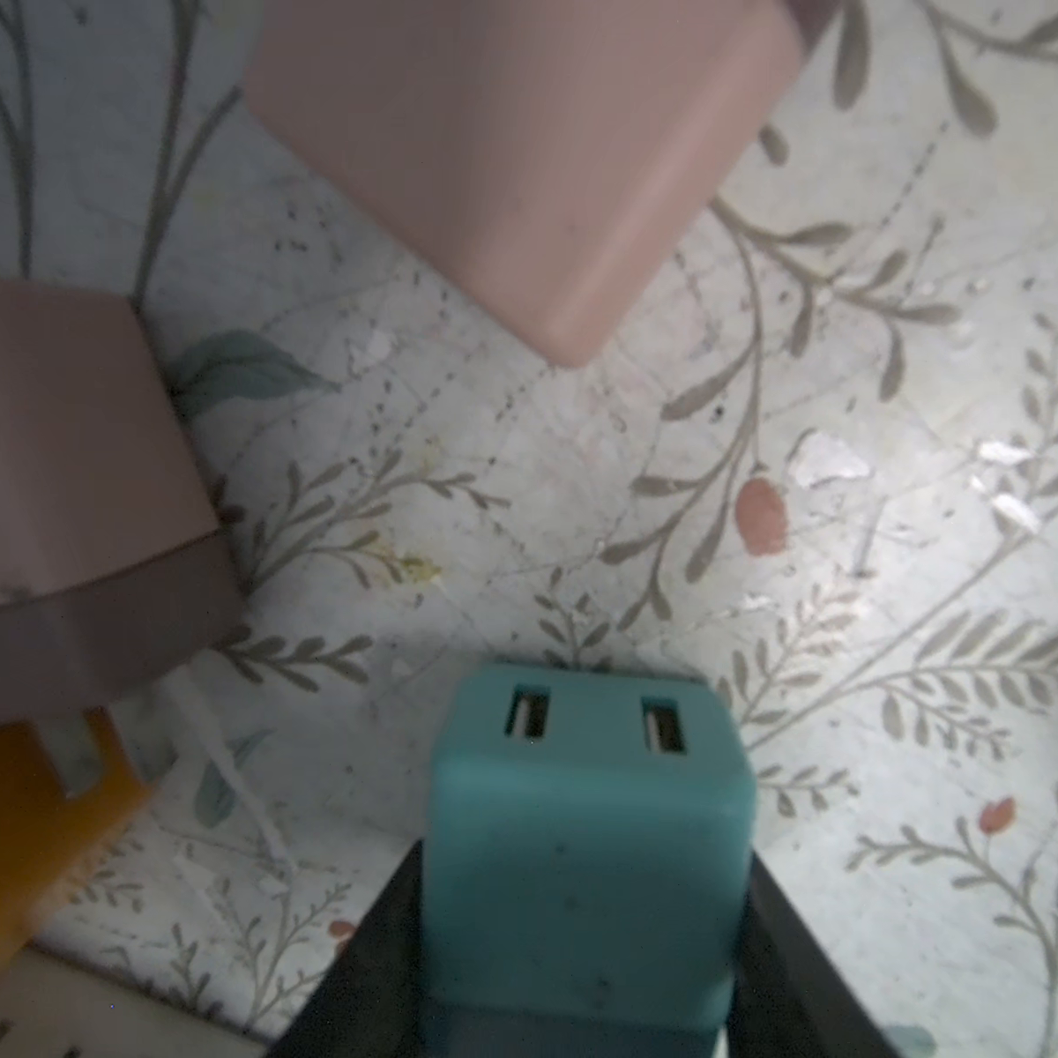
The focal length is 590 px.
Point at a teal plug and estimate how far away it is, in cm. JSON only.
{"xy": [584, 778], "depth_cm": 7.1}
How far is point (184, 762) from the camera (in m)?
0.104
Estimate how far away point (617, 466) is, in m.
0.084
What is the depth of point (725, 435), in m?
0.082
